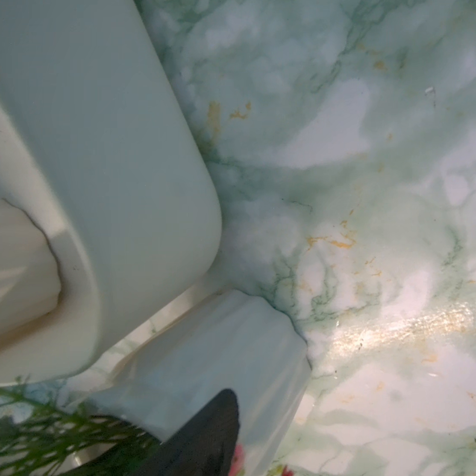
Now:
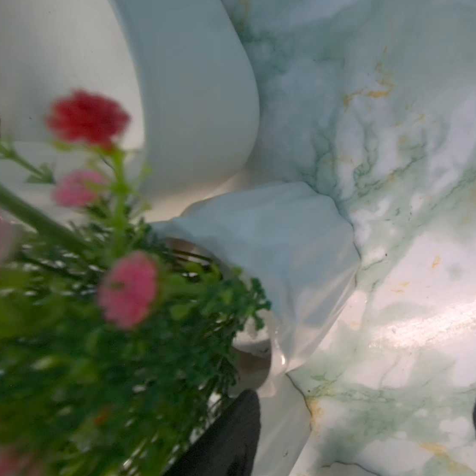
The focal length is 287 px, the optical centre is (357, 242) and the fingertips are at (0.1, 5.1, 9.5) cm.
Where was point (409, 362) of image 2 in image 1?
[348, 457]
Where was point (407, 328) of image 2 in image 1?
[349, 431]
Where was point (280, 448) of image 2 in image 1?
out of view
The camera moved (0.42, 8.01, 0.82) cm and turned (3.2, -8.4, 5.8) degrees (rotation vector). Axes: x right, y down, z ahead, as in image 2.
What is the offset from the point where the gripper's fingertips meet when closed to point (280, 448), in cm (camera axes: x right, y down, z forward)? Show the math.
Match in image 1: out of view, so can't triangulate
Depth by eye ≈ 20.0 cm
Right of the camera ≈ -5.4 cm
Down from the camera ≈ 13.5 cm
Offset = (right, down, depth) - fingertips = (-5.4, 13.5, 20.0) - (0.1, 5.1, 9.5) = (-5.5, 8.4, 10.5) cm
Would closing now pinch that exact spot? no
